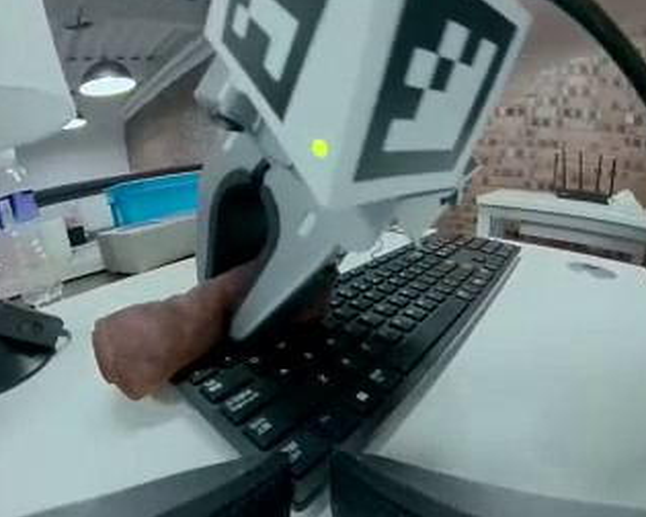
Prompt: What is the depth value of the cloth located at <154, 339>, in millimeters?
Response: 140

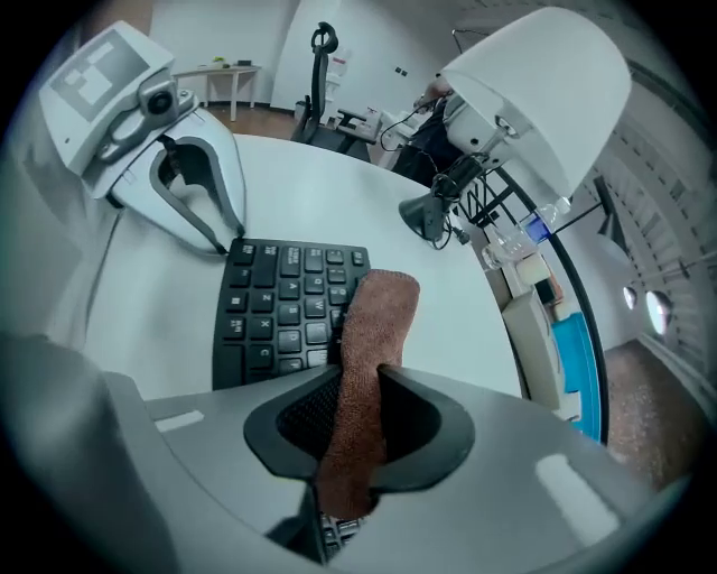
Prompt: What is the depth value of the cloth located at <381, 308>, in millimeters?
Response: 116

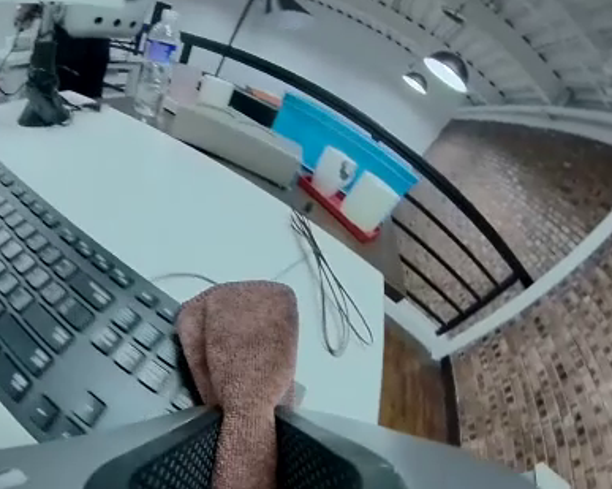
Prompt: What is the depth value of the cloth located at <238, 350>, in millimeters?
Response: 103

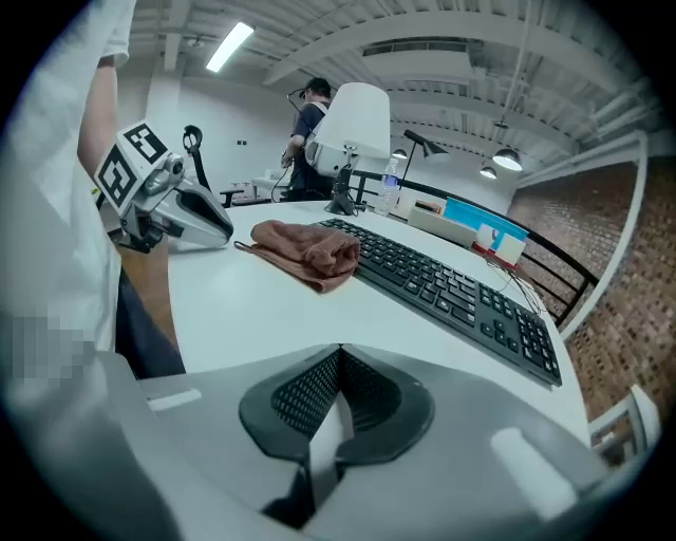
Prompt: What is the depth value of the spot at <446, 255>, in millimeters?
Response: 333

